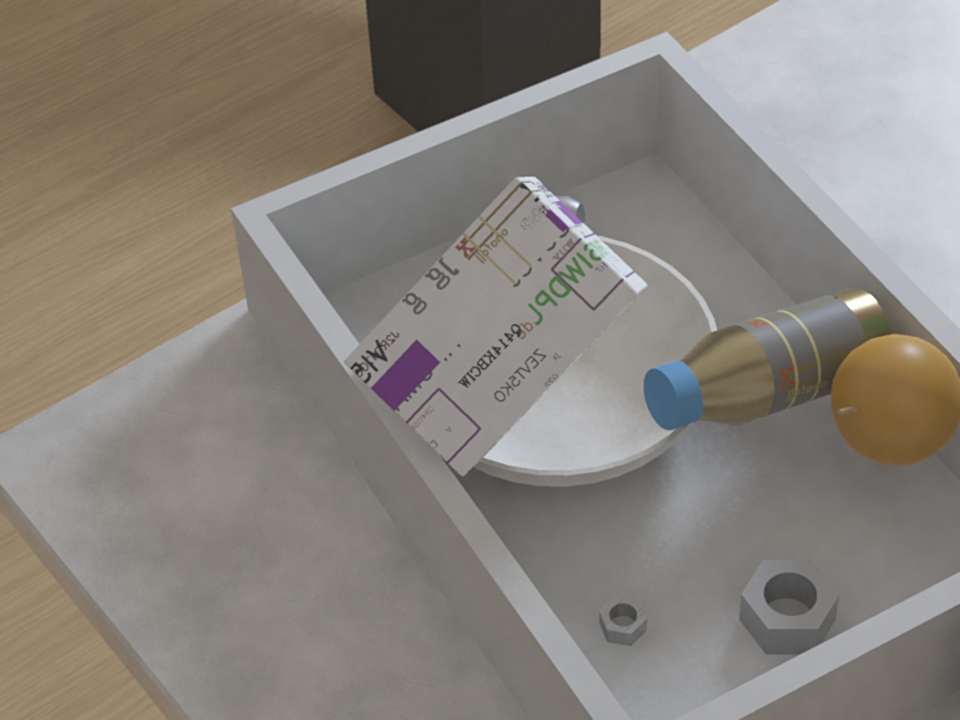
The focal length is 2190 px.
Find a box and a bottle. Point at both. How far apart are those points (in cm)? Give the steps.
Box: pixel (495, 323), depth ≈ 97.4 cm
Bottle: pixel (764, 362), depth ≈ 101.3 cm
Offset in the image plane ≈ 12.6 cm
Depth offset = 101.3 − 97.4 = 3.9 cm
Distance = √(offset in the image plane² + depth offset²) = √(12.6² + 3.9²) = 13.2 cm
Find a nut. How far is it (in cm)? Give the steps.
Pixel: (626, 610)
Opposite edges: (599, 621), (646, 621)
Apparent span = 646 − 599 = 47 px
True span ≈ 2.1 cm
Depth = focal length × true span ÷ apparent span = 2190 × 2.1 ÷ 47 = 97.9 cm
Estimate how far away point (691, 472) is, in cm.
107.3
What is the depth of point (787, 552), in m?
1.039
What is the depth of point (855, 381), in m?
0.999
